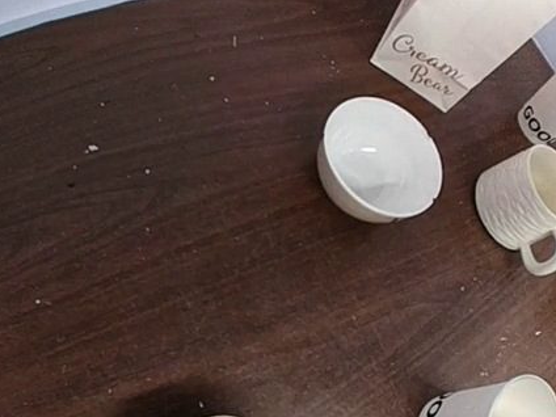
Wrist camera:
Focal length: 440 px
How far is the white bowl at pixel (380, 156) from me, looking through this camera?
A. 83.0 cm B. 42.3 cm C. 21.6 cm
B

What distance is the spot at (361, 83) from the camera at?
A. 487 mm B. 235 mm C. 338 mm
A

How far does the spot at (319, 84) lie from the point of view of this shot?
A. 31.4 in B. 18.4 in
B

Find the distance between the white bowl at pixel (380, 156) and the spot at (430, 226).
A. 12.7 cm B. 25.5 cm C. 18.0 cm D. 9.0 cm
D

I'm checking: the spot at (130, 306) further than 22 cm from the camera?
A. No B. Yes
B

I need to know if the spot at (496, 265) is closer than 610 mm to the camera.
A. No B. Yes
B

